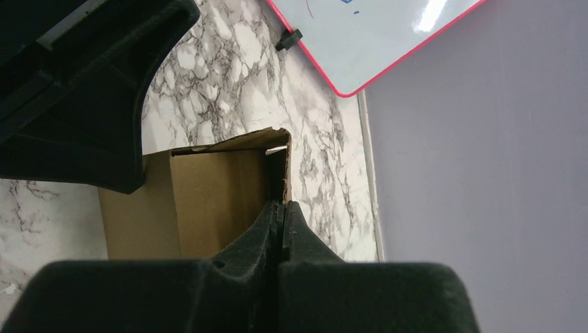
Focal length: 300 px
Distance from the claw tips to the box @ (197, 204) is estimated at 46 mm.
For alignment with the whiteboard @ (362, 34), the direction of travel is right.
The gripper's remaining advance to be level with the whiteboard @ (362, 34) is 356 mm.
